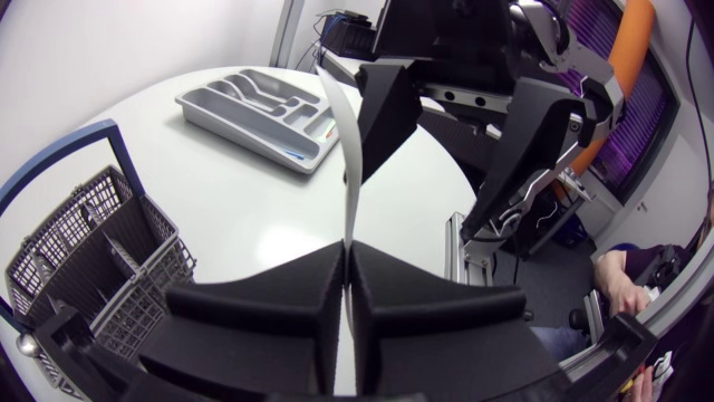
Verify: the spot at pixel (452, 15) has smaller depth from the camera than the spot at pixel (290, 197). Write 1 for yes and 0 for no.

1

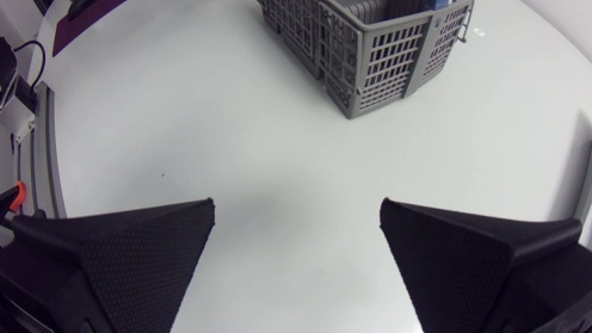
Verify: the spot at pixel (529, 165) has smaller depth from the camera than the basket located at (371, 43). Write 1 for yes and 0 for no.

0

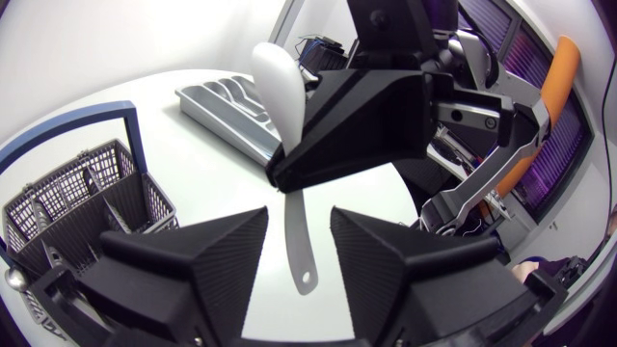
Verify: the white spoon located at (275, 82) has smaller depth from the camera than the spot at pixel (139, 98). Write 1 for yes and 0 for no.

1

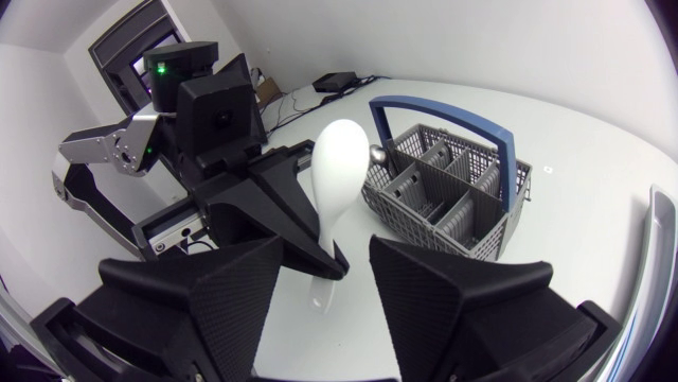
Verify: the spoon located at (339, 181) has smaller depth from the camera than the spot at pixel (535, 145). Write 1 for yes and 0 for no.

1

